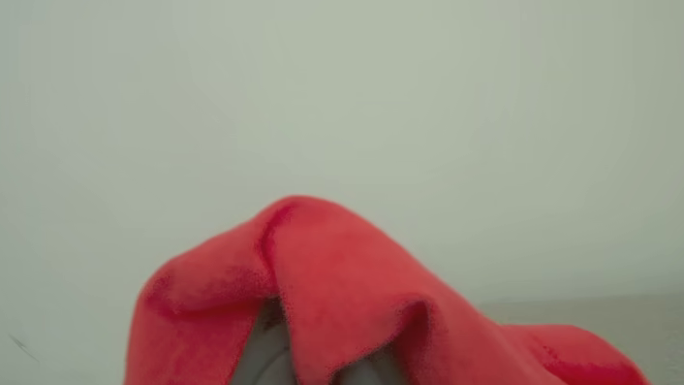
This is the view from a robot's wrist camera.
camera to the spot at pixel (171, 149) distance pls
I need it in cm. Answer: About 69.0 cm.
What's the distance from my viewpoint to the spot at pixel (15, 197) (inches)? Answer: About 26.8 in.
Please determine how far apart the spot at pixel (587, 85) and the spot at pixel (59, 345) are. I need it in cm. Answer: About 92.6 cm.
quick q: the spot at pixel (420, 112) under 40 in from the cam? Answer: Yes.
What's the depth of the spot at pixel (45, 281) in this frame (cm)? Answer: About 72.5 cm.
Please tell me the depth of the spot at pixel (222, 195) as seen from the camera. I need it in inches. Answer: About 28.4 in.
